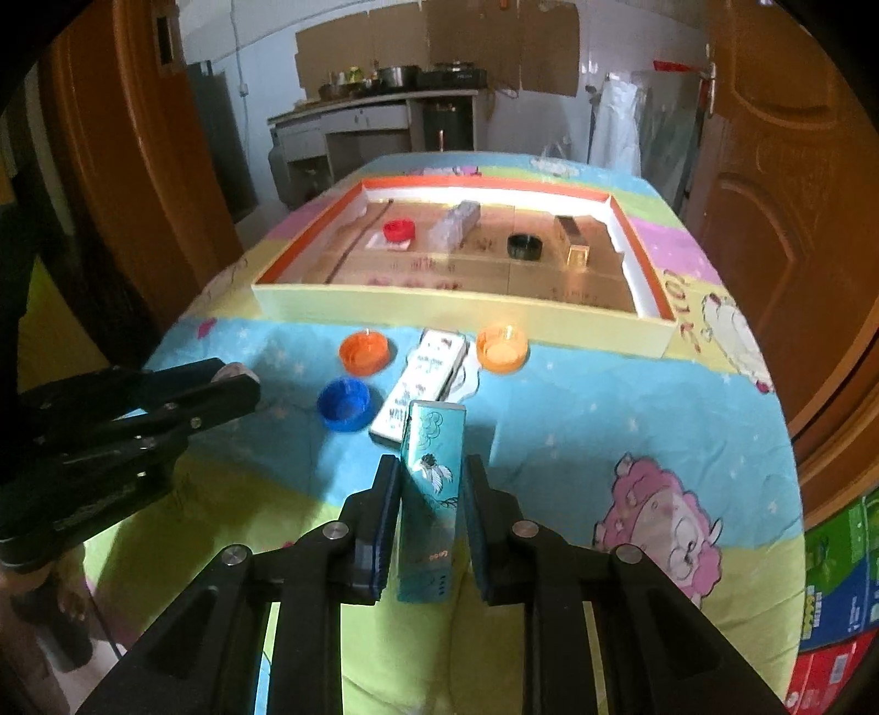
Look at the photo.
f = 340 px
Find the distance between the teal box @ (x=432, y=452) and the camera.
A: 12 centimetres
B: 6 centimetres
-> A
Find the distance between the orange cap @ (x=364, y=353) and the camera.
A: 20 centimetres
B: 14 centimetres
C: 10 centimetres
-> A
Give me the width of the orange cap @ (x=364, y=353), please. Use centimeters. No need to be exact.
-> 3 centimetres
